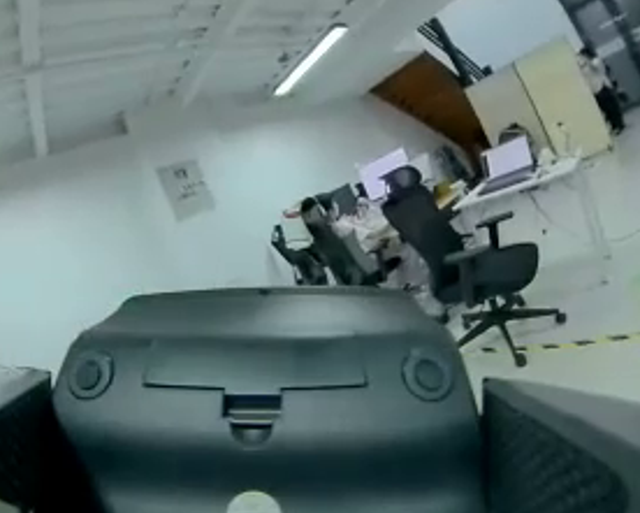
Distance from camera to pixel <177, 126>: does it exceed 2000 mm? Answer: Yes
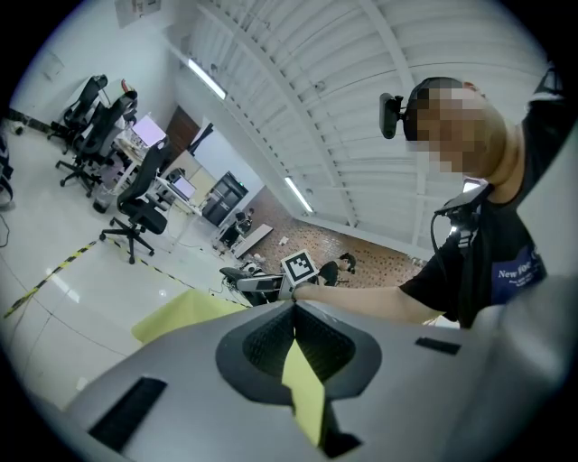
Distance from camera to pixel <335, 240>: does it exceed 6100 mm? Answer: No
